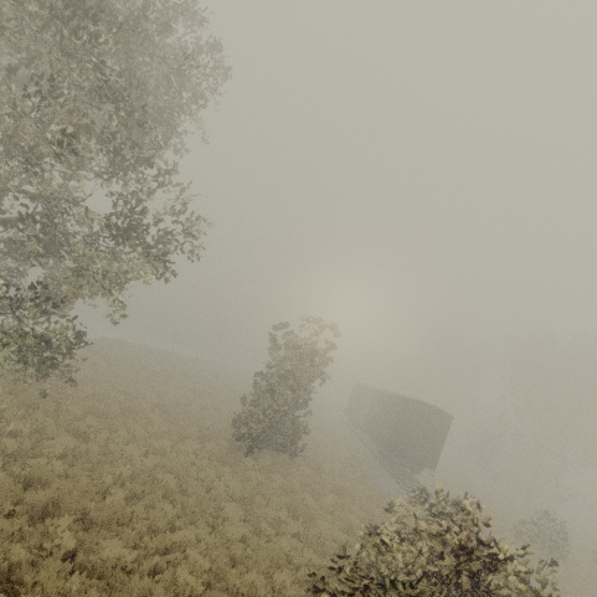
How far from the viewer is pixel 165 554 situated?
850cm

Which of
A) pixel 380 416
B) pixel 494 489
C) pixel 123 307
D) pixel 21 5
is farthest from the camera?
pixel 494 489

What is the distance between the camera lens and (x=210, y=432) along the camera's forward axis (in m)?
19.7

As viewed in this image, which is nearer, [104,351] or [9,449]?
[9,449]

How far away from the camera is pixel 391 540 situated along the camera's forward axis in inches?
306

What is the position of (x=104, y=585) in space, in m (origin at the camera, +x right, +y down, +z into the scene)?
(-3.50, 5.18, 6.61)

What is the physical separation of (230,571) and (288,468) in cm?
1001

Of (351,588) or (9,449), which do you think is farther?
(9,449)

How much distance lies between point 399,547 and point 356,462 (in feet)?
63.8

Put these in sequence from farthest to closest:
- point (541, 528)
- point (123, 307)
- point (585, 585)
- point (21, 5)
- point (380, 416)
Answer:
point (380, 416) → point (541, 528) → point (585, 585) → point (123, 307) → point (21, 5)

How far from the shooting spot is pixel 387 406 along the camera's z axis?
93.4ft

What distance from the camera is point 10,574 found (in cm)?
610

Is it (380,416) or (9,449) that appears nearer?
(9,449)

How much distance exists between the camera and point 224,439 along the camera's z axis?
17.5m

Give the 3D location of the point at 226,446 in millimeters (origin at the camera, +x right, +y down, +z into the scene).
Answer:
(-3298, 6745, 17368)

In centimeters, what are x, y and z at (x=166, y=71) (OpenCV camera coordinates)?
(-377, -637, 1155)
